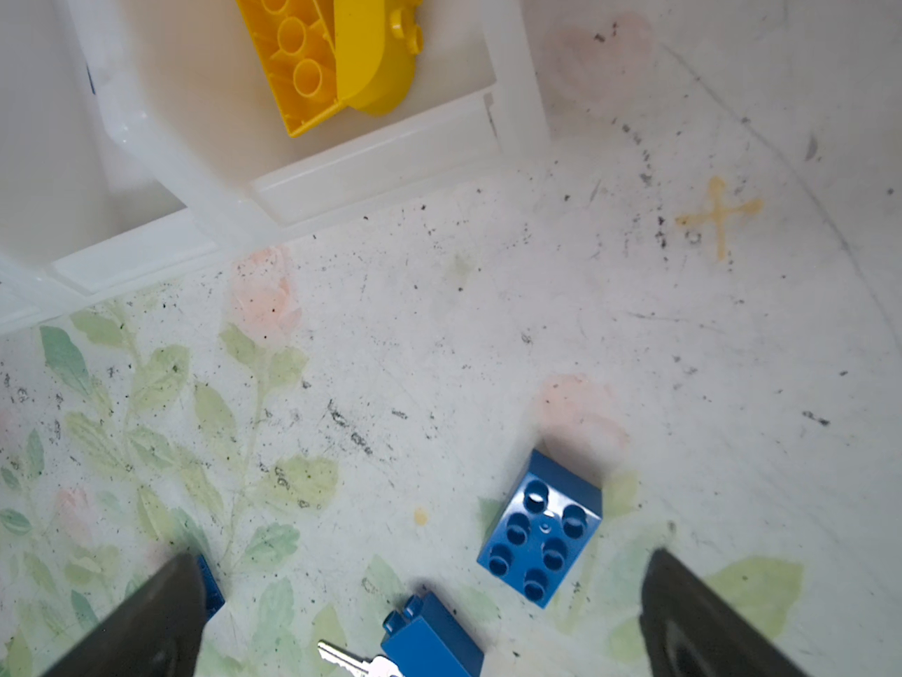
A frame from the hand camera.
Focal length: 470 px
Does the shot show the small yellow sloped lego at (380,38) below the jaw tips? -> no
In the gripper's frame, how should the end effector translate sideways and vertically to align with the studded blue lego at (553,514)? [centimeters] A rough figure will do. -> 5 right, then 6 down
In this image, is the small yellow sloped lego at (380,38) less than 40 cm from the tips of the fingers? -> yes
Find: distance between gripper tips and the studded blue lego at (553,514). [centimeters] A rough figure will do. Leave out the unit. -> 11
